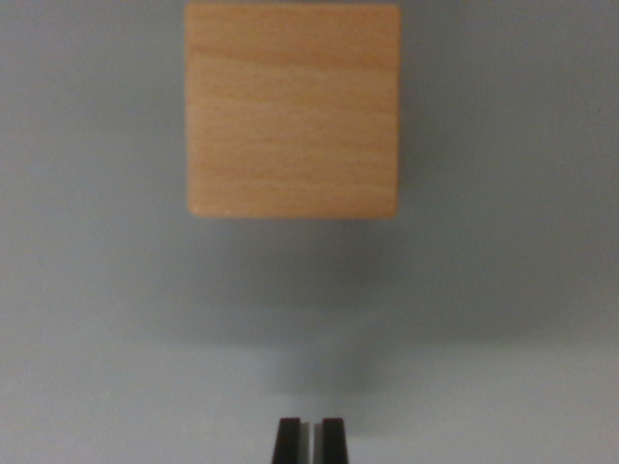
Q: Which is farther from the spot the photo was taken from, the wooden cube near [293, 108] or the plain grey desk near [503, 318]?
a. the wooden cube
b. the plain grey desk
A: b.
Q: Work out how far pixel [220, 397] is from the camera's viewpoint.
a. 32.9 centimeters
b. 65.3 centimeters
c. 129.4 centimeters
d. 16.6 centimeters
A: d.
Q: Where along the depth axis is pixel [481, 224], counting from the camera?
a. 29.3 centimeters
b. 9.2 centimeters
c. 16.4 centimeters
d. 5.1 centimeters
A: c.
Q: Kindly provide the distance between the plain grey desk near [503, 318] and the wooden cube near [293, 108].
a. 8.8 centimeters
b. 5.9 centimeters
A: a.
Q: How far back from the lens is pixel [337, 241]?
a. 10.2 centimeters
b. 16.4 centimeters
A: b.
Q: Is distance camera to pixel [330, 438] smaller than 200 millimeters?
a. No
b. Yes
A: b.
